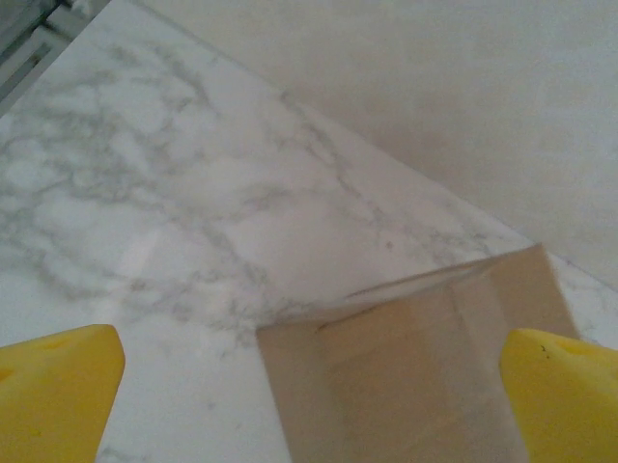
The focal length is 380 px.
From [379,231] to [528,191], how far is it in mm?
145

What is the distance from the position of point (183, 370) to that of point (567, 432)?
0.26 meters

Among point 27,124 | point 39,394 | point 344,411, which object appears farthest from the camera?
point 27,124

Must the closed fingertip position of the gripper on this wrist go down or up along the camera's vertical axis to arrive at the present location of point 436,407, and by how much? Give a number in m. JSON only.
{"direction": "down", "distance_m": 0.045}

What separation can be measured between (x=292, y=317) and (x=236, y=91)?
0.704 ft

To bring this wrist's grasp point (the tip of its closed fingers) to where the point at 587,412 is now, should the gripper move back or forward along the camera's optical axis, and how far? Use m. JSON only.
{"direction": "back", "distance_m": 0.029}

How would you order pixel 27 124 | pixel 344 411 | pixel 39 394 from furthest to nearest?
pixel 27 124 > pixel 344 411 > pixel 39 394

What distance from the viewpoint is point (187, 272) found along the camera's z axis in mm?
300

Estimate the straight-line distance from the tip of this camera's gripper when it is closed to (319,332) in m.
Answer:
0.06

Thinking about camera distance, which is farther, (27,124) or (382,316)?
(27,124)

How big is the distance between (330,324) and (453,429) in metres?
0.07

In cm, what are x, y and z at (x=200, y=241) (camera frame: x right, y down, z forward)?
(-8.8, 1.0, 30.9)

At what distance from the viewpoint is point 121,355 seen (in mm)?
96

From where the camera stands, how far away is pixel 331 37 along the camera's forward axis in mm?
293

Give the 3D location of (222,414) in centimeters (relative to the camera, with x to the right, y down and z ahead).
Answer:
(-6.4, 13.8, 28.1)

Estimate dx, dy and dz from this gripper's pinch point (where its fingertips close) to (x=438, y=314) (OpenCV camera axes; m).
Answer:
(0.057, 0.008, 0.073)

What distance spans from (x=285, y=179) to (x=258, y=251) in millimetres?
72

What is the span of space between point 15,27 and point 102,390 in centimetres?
39.1

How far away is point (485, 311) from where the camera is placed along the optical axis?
0.17 meters

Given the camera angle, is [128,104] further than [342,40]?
Yes

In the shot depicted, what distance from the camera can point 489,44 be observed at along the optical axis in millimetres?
247

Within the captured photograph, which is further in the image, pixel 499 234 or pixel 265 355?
pixel 499 234

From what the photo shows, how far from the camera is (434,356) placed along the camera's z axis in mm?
162

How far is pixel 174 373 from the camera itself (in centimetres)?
27.8

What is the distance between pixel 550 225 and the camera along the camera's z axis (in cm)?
38.3

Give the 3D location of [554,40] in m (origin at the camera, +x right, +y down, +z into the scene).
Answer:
(0.151, -0.116, 0.228)

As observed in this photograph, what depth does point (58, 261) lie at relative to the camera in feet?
0.90
